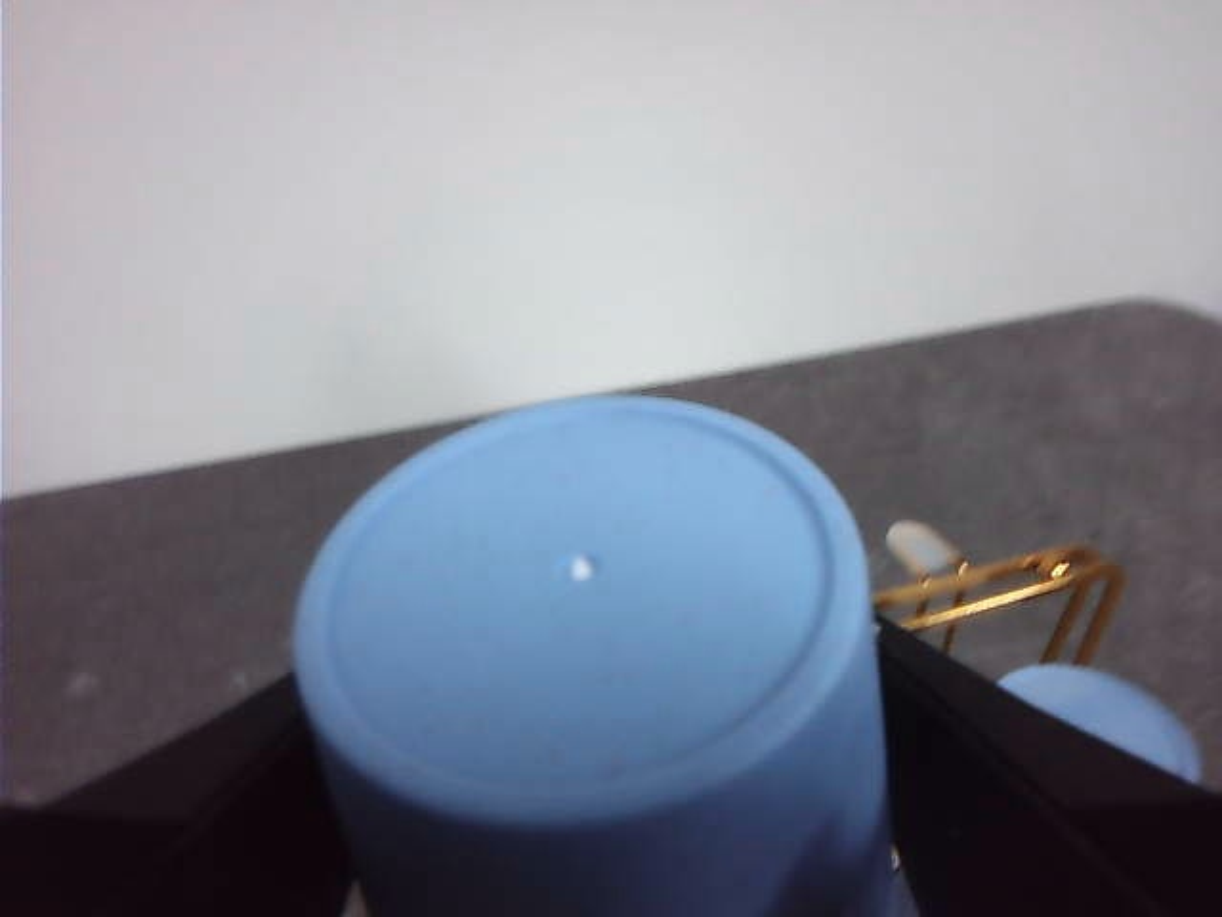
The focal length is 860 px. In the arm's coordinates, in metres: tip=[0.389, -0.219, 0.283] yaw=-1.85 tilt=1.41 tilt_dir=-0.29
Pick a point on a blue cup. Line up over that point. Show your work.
Blue cup: pixel (583, 640)
Spot straight below the gripper: below the picture
Error right in the picture ≈ -0.005 m
Error up in the picture ≈ -0.040 m (measured parallel to the ground, though from here the point appears above the landing spot)
Picture right, in the arm's axes = (cos(yaw), sin(yaw)) = (cos(-1.85), sin(-1.85)) = (-0.276, -0.961)
Picture up, in the arm's axes = (-sin(yaw), cos(yaw)) = (0.961, -0.276)
Move = error right × picture right + error up × picture up = -0.005 × (-0.276, -0.961) + (-0.040) × (0.961, -0.276) = (-0.037, 0.016) m
New position = tip + move = (0.389, -0.219) + (-0.037, 0.016) = (0.352, -0.203) m
Length of the move = √((-0.037)² + 0.016²) = 0.040 m
Lined up before moving (within 0.02 m)? 0.040 ≥ 0.02, so no
